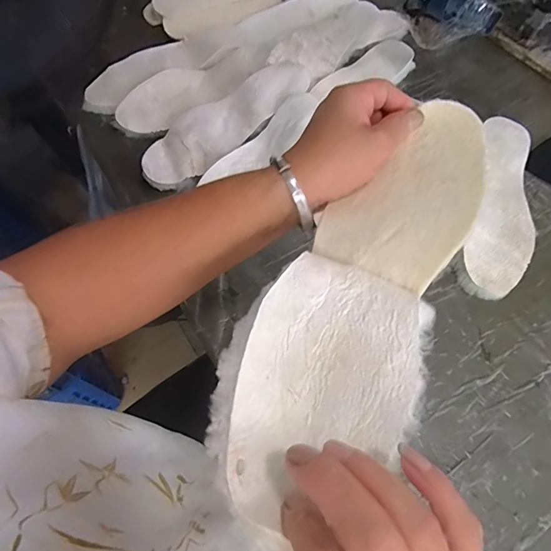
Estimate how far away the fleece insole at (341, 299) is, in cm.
26.2
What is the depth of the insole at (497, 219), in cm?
54.5
